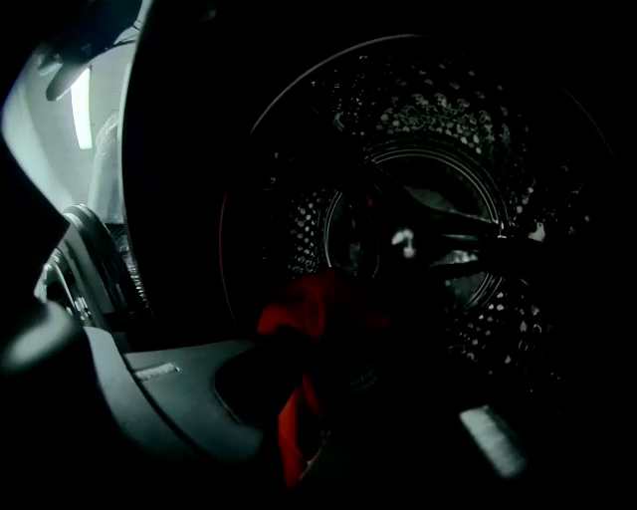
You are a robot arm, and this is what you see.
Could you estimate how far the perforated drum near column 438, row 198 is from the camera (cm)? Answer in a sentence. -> The perforated drum near column 438, row 198 has a depth from the camera of 28.3 centimetres.
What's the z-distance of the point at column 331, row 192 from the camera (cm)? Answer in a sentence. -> Along the camera's viewing axis, the point at column 331, row 192 is 43.8 centimetres out.
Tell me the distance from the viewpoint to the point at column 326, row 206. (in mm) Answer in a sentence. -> The z-distance from the camera to the point at column 326, row 206 is 460 millimetres.
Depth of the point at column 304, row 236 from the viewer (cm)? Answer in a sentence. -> From the lens, the point at column 304, row 236 is about 43.6 centimetres away.
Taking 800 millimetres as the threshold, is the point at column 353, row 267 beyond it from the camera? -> No
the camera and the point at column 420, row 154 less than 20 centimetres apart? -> No
